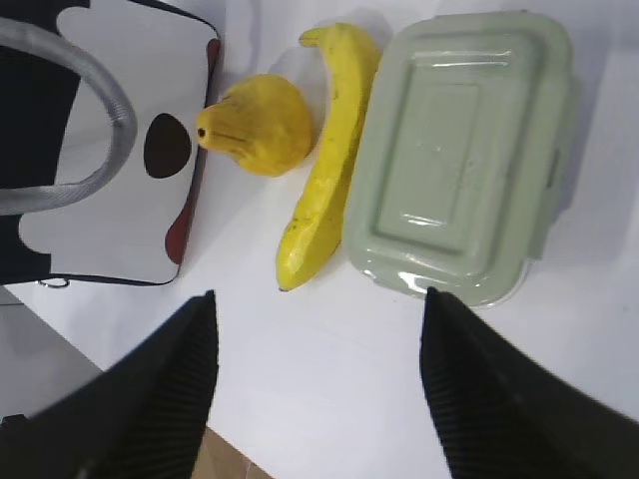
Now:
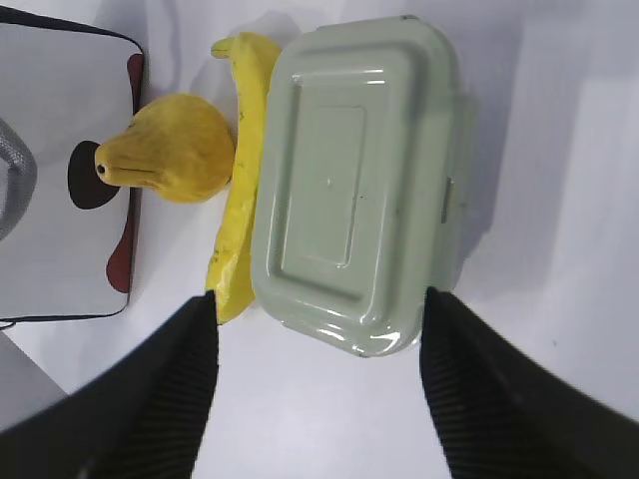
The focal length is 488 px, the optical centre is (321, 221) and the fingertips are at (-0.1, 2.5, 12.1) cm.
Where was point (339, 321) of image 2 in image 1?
[436, 275]
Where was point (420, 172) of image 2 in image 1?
[532, 142]
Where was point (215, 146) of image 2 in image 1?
[299, 124]
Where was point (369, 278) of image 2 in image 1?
[472, 235]
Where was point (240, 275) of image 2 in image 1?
[316, 242]
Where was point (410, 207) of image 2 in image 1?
[519, 172]
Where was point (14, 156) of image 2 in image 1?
[120, 113]
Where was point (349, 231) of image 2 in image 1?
[455, 193]
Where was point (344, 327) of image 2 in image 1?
[442, 280]
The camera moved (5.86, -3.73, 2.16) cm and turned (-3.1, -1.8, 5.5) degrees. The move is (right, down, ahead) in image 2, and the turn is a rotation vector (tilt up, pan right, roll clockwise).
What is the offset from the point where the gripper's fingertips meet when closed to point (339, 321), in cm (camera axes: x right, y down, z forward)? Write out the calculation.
Match in image 1: (436, 275)
Lens distortion: small
With the camera's turn undone = (436, 275) rotated by (3.1, 1.8, -5.5) degrees = (455, 237)
Shift in x = 455 - 339 = 116 px
Pixels from centre = 455 - 321 = 134 px
Depth = (focal length × move right - pixels from centre × move ahead) / shift = (488 × 5.86 - 134 × 2.16) / 116 = (2859.68 - 289.44) / 116 = 2570.24 / 116 = 22.2 cm
Right of the camera = (x - centre x) × depth / focal length = (339 - 321) × 22.2 / 488 = 0.8 cm
Down from the camera = (y - centre y) × depth / focal length = (321 - 221) × 22.2 / 488 = 4.5 cm
From the fingertips = (right, down, depth) - fingertips = (0.8, 4.5, 22.2) - (-0.1, 2.5, 12.1) = (0.9, 2.0, 10.1) cm
Between the fingers? no
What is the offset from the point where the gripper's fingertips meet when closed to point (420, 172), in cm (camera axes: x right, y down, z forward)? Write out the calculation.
Match in image 1: (532, 142)
Lens distortion: small
With the camera's turn undone = (532, 142) rotated by (3.1, 1.8, -5.5) degrees = (543, 92)
Shift in x = 543 - 420 = 123 px
Pixels from centre = 543 - 321 = 222 px
Depth = (focal length × move right - pixels from centre × move ahead) / shift = (488 × 5.86 - 222 × 2.16) / 123 = (2859.68 - 479.52) / 123 = 2380.16 / 123 = 19.4 cm
Right of the camera = (x - centre x) × depth / focal length = (420 - 321) × 19.4 / 488 = 3.9 cm
Down from the camera = (y - centre y) × depth / focal length = (172 - 221) × 19.4 / 488 = -1.9 cm
From the fingertips = (right, down, depth) - fingertips = (3.9, -1.9, 19.4) - (-0.1, 2.5, 12.1) = (4.0, -4.4, 7.3) cm
Between the fingers? no
